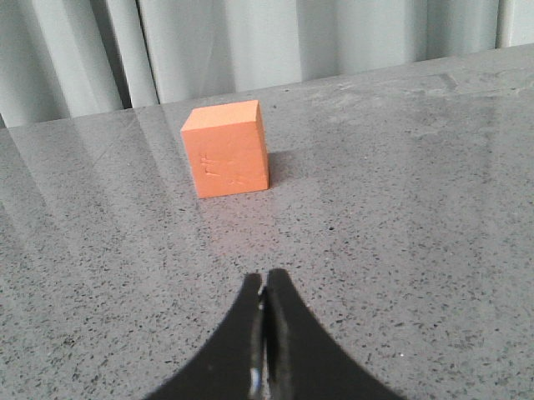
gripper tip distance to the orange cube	21.9 centimetres
